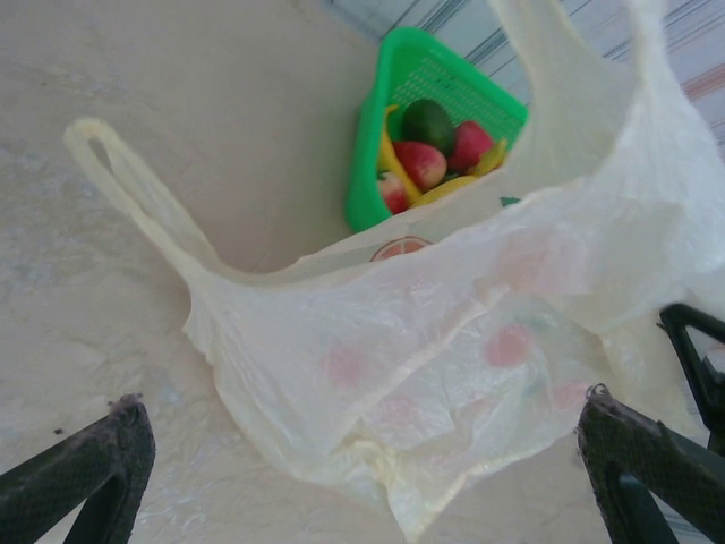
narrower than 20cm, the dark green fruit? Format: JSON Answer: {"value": true}
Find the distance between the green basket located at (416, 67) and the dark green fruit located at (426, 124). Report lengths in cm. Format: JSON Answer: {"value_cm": 6.7}
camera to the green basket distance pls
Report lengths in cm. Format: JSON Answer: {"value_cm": 52.6}
